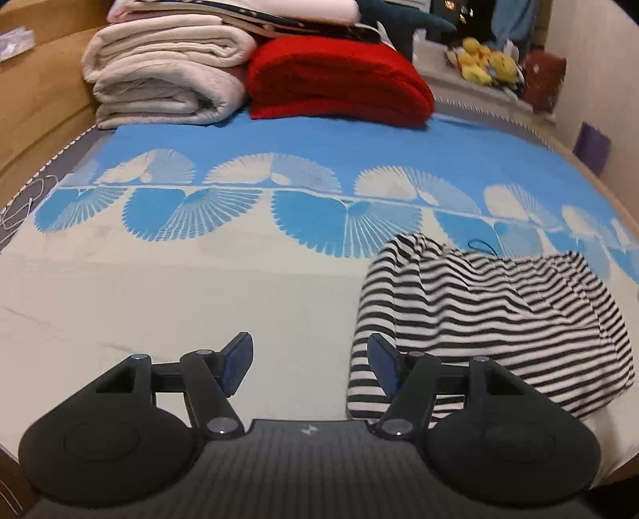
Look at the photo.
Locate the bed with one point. <199, 287>
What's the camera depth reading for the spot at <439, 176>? Approx. 636 mm.
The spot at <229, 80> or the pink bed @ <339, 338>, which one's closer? No pink bed in this image.
